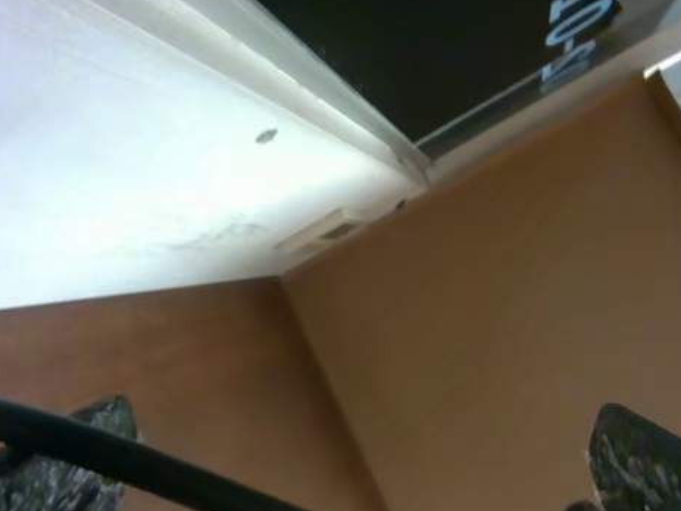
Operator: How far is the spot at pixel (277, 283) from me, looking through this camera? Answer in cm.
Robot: 100.4 centimetres
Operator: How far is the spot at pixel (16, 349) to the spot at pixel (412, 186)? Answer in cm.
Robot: 59.3 centimetres
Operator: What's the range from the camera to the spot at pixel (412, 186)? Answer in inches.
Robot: 32.3 inches
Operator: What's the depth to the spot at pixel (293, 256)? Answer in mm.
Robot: 918 millimetres
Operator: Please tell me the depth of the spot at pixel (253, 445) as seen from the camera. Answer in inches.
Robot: 27.8 inches
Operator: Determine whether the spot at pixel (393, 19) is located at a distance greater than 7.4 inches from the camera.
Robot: Yes
